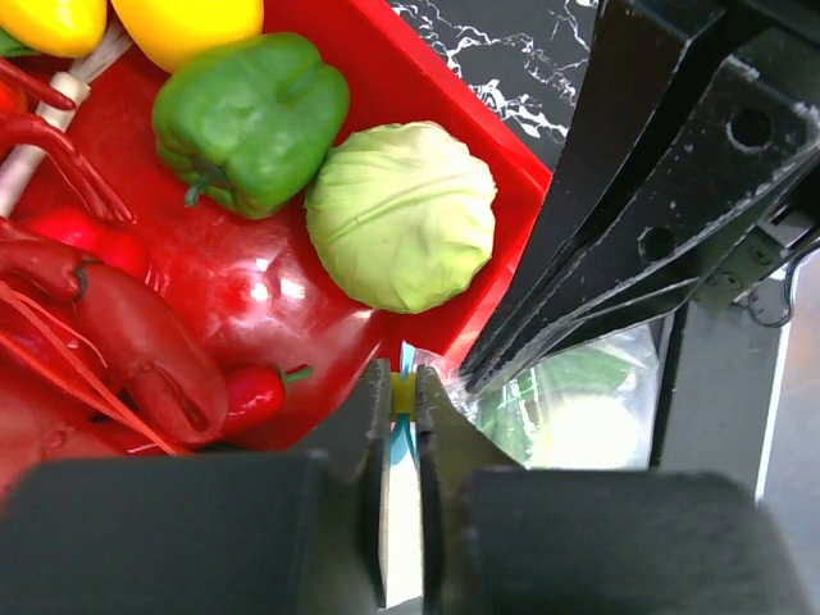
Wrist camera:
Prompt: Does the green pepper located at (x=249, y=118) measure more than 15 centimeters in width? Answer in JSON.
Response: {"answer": false}

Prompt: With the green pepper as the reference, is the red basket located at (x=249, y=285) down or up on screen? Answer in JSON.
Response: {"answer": "down"}

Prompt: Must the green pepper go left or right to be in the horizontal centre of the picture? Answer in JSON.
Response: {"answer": "right"}

